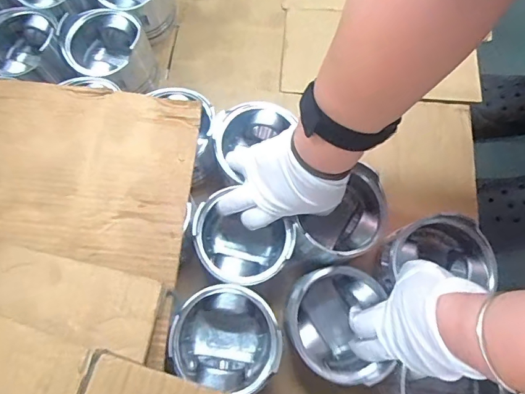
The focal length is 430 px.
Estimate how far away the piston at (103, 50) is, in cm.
57.6
